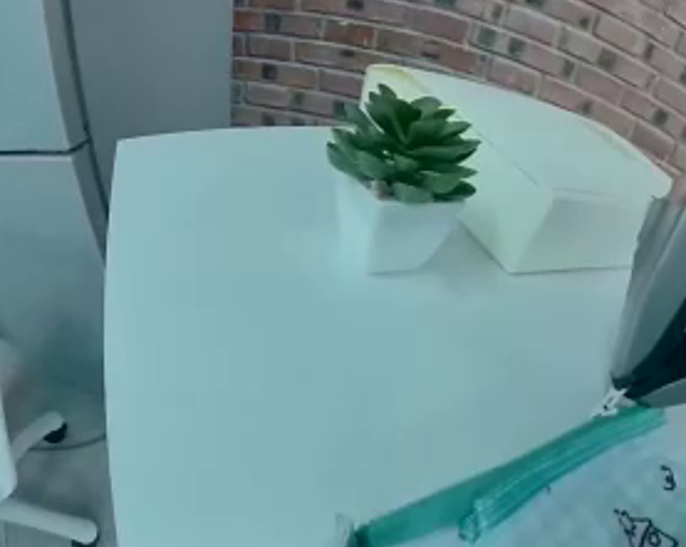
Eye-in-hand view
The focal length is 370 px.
**How long would a straight line from the surface at column 16, row 290 to the surface at column 486, row 389 be? Report lengths in cm. Round it.**
about 89 cm

**How long would a straight line from the surface at column 434, row 417 to the surface at column 182, row 469 be? Report lengths in cm. Round it.**
about 10 cm

**How long would a straight line from the surface at column 219, row 283 to the surface at column 612, row 164 be? Report lengths in cm. Round it.**
about 33 cm

**Camera-to-surface at column 16, row 290 range? Report lengths in cm. Round it.**
about 64 cm

**Depth to the surface at column 182, row 469, please. Report lengths in cm. Round it.**
about 11 cm

**How much greater is the camera distance to the surface at column 219, row 283 than to the surface at column 434, row 417? Report lengths in cm. Round it.**
about 4 cm

**What distance is the surface at column 486, row 389 from the camera at? Report lengths in cm. Round it.**
about 16 cm

**What's the depth to the surface at column 612, row 164? Report lengths in cm. Round it.**
about 30 cm

